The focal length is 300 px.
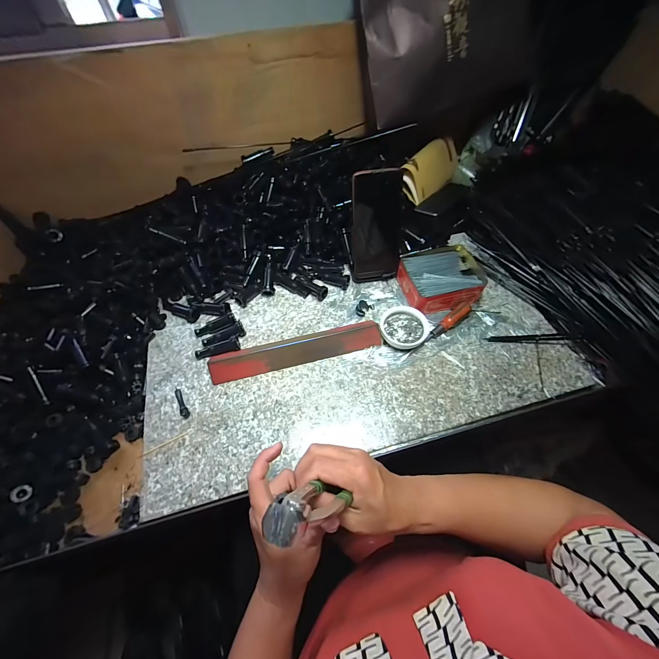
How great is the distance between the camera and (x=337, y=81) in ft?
1.872

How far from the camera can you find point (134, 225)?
61.4cm

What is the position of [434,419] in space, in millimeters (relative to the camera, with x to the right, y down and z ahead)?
(145, 125, 422)

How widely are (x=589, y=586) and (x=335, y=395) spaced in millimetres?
301

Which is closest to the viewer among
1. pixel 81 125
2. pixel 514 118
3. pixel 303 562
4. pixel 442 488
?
pixel 303 562

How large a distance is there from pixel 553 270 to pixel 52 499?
797 mm

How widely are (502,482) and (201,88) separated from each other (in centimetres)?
75.4

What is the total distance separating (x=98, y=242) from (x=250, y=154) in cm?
35.1

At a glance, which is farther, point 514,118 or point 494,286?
point 514,118

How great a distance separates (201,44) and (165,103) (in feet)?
0.383

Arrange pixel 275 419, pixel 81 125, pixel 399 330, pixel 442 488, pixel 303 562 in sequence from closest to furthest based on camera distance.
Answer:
pixel 303 562, pixel 442 488, pixel 275 419, pixel 399 330, pixel 81 125

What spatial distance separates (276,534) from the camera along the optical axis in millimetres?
170

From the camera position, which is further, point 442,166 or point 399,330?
point 442,166

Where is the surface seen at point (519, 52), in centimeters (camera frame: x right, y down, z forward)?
(36.5, -53.2, 58.6)

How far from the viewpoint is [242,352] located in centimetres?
47.3

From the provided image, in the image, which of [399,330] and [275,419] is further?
[399,330]

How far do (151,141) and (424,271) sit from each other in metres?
0.576

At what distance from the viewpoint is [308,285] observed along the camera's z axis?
0.542 m

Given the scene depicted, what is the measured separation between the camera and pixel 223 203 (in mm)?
607

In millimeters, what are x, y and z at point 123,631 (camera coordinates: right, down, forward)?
(-609, 892, 899)

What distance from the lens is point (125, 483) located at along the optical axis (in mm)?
406

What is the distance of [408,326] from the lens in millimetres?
496

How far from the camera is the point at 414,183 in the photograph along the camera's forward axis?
57.7 centimetres
